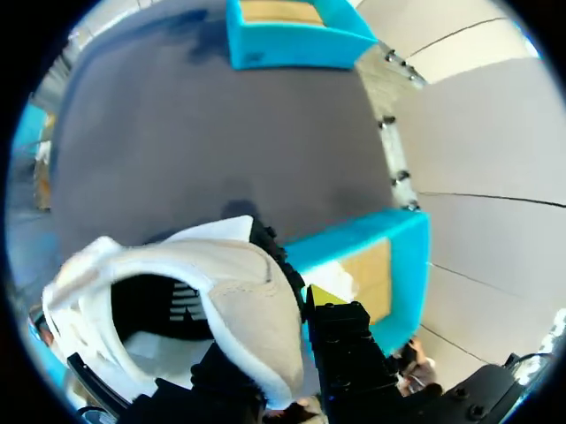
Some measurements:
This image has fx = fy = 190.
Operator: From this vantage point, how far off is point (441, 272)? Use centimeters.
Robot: 138.7cm
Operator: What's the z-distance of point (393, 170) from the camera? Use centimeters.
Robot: 141.1cm
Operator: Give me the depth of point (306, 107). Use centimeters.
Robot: 35.7cm
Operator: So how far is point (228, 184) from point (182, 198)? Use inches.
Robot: 3.7in
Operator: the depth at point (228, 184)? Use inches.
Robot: 13.0in
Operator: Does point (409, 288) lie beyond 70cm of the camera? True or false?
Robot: false
